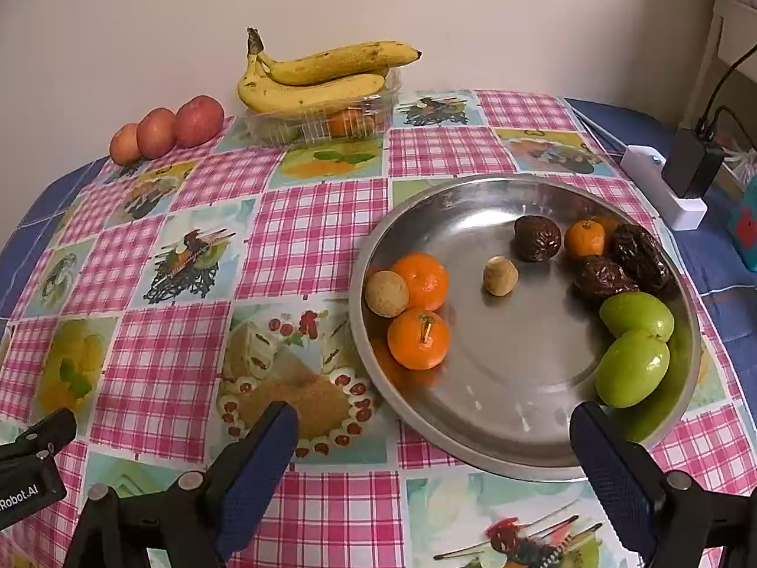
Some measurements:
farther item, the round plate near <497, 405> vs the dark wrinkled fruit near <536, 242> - The dark wrinkled fruit
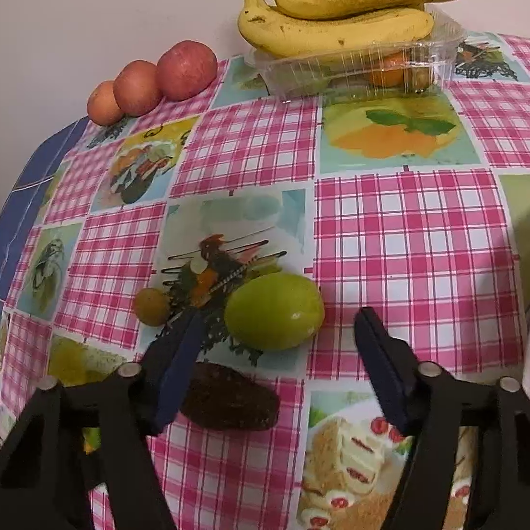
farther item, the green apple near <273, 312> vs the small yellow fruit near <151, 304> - The small yellow fruit
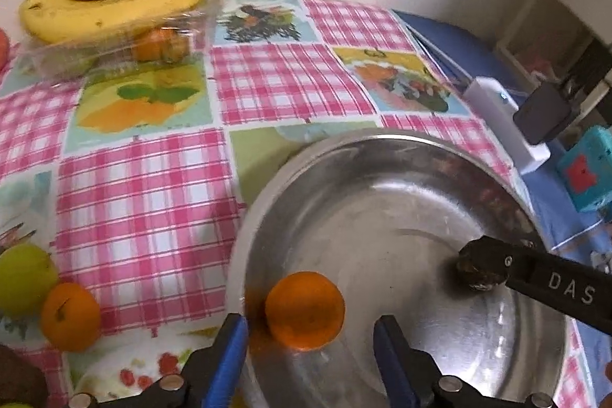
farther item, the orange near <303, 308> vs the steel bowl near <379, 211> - The steel bowl
